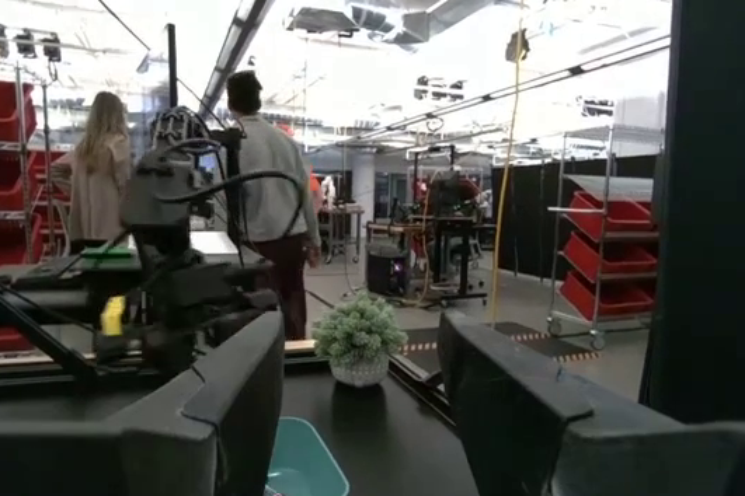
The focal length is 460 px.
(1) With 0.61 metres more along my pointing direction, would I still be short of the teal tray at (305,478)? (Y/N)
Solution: N
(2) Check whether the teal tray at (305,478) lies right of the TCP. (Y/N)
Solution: N
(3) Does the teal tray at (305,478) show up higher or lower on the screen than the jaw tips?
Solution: lower
